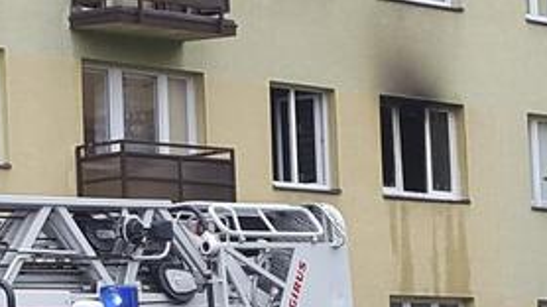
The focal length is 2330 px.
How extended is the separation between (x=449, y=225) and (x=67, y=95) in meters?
6.81

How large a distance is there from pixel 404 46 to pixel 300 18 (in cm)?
203

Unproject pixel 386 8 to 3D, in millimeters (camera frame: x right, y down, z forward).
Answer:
(1453, -1861, 30166)

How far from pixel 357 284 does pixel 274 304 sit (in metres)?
16.4

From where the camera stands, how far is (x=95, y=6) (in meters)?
26.0

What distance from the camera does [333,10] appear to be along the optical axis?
2939cm

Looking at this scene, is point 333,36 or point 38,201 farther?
point 333,36

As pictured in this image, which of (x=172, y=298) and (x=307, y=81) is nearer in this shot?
(x=172, y=298)

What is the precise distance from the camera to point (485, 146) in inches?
1239

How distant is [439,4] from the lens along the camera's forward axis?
31027 mm

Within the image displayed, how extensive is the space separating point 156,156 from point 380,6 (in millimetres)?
5291

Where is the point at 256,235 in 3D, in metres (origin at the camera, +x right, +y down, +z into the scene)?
(-0.09, 0.45, 12.77)

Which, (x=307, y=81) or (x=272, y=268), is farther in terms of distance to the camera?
(x=307, y=81)

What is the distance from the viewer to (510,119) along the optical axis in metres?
32.0

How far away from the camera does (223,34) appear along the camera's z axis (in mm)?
27014

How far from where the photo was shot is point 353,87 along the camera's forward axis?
29549mm

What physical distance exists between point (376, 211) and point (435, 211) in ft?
4.07

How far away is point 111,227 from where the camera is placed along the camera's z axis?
40.0 feet

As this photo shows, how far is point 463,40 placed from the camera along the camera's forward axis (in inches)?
1234

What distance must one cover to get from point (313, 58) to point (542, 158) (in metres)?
5.13

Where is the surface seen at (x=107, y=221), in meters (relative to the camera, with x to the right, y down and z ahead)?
(-0.87, 0.36, 12.19)

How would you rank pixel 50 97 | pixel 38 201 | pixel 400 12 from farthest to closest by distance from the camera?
1. pixel 400 12
2. pixel 50 97
3. pixel 38 201

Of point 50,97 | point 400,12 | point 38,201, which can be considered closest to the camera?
point 38,201
